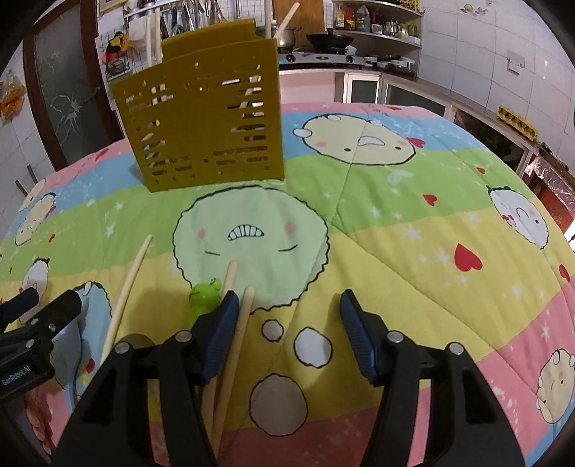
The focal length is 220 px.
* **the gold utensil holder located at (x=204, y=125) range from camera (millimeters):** 163
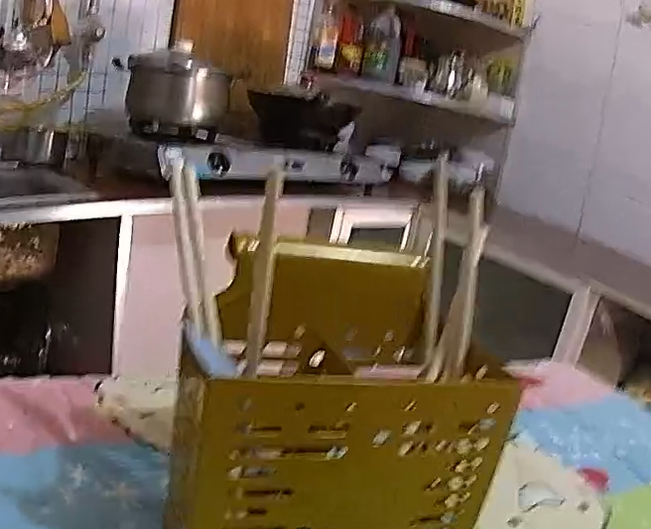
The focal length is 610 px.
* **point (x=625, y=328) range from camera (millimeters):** 1493
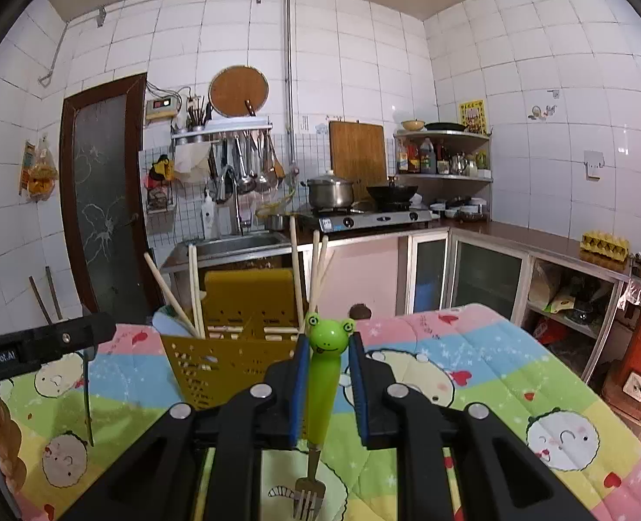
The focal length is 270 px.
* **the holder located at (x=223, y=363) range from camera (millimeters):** 221
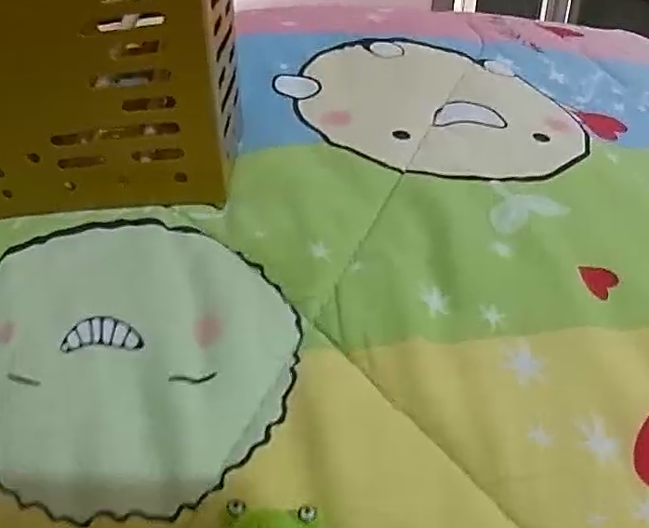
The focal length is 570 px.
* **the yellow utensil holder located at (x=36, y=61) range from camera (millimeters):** 175
